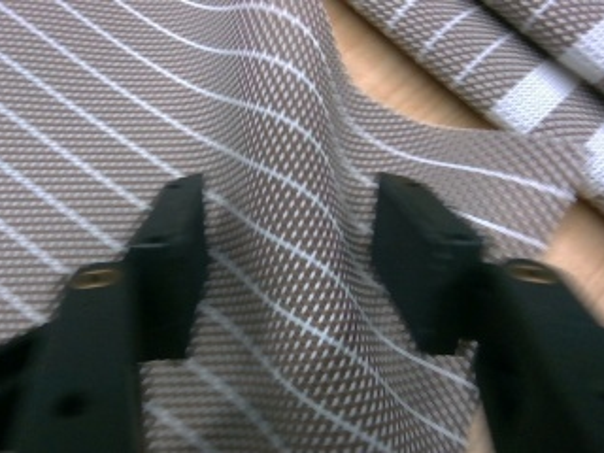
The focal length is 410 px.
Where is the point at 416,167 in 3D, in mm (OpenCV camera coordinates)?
(30, -16, 110)

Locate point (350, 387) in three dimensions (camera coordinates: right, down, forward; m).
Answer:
(0.011, 0.036, 0.092)

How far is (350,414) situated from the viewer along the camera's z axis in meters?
0.092

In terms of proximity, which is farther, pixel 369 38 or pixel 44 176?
pixel 369 38

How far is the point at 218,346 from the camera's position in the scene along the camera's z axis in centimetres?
9.1

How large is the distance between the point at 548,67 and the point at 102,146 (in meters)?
0.126

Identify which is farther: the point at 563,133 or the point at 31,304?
the point at 563,133

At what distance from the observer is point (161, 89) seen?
0.394 feet

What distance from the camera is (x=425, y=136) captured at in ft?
0.369

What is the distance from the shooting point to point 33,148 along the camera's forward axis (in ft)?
0.360

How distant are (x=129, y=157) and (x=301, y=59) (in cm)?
5.4

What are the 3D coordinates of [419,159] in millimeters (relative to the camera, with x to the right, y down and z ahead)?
(31, -18, 111)

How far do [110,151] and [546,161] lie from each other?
117 millimetres

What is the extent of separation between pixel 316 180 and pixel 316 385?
0.155 feet

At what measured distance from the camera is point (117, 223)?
0.320 feet

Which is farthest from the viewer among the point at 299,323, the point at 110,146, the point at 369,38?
the point at 369,38

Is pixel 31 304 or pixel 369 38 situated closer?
pixel 31 304

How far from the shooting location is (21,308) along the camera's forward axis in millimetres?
90

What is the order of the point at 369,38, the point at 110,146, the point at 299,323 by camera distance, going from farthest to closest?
the point at 369,38, the point at 110,146, the point at 299,323

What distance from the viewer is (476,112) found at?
12.2 centimetres

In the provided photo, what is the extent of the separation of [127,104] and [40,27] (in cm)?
4.2

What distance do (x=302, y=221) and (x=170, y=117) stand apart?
5.5cm

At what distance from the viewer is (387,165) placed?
11.1cm
